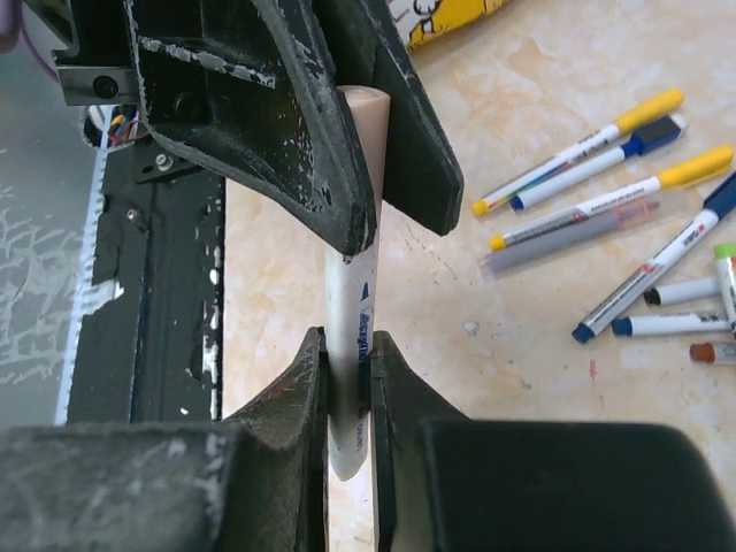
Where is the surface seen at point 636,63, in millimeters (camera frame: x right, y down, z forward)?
(179, -144, 296)

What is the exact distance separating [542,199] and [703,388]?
0.430 feet

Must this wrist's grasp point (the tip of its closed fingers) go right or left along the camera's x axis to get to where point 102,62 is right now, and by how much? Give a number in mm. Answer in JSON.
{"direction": "left", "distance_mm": 67}

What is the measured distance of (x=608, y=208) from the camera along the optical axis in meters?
0.259

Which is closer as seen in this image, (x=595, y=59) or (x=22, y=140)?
(x=595, y=59)

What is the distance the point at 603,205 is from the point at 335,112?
0.756 feet

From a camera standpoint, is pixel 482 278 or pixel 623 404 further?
pixel 482 278

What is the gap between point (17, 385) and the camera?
1.097ft

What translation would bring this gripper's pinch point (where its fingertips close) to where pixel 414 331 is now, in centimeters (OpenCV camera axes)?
(3.2, 1.1, 12.4)

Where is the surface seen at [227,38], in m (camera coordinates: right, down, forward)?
(-0.033, -0.056, 0.105)

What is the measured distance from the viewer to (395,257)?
0.967ft

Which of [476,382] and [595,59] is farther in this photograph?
[595,59]

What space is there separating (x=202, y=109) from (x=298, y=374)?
7.5 centimetres

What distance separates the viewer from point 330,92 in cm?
7.8

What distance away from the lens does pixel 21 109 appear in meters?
0.468

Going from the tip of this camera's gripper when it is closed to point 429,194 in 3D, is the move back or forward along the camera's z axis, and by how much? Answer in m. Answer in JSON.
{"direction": "back", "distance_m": 0.060}

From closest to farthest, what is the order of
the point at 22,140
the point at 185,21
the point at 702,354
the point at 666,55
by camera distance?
the point at 185,21
the point at 702,354
the point at 666,55
the point at 22,140

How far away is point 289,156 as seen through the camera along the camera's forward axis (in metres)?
0.093

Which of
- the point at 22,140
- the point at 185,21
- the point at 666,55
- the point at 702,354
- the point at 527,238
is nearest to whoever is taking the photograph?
the point at 185,21

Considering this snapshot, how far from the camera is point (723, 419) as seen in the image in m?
0.215

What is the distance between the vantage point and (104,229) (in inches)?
14.55

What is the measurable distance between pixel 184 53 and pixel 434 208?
0.227 ft

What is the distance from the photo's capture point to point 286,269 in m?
0.314

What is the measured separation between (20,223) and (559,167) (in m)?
0.449

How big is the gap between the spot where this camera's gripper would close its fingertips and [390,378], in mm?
48

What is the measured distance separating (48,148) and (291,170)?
1.504 feet

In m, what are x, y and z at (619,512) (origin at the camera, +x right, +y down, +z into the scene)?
(0.017, 0.016, 0.031)
